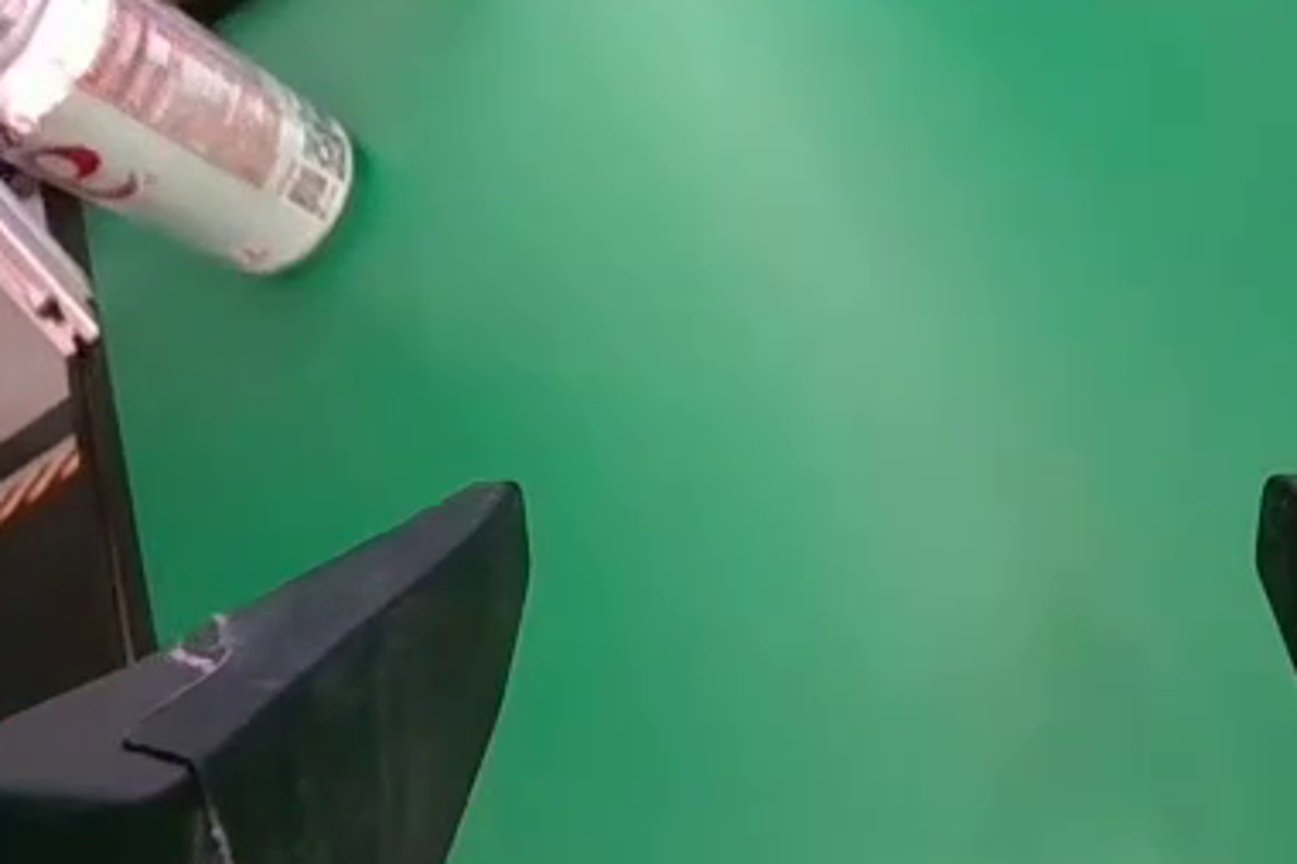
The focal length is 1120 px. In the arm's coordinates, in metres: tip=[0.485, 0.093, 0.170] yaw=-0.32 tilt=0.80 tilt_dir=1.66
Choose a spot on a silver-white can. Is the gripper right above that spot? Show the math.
Silver-white can: pixel (124, 66)
Where the gripper would land: (1145, 677)
Offset right in the picture: about -0.258 m
Offset up in the picture: about 0.168 m
Picture right, in the arm's axes = (cos(yaw), sin(yaw)) = (cos(-0.32), sin(-0.32)) = (0.949, -0.315)
Picture up, in the arm's axes = (-sin(yaw), cos(yaw)) = (0.315, 0.949)
Move = offset right * picture right + offset up * picture up = -0.258 * (0.949, -0.315) + 0.168 * (0.315, 0.949) = (-0.192, 0.241) m
New position = tip + move = (0.485, 0.093) + (-0.192, 0.241) = (0.293, 0.334) m
Distance to move = sqrt((-0.192)^2 + 0.241^2) = 0.308 m
Lined up (within 0.02 m)? 0.308 >= 0.02, so no
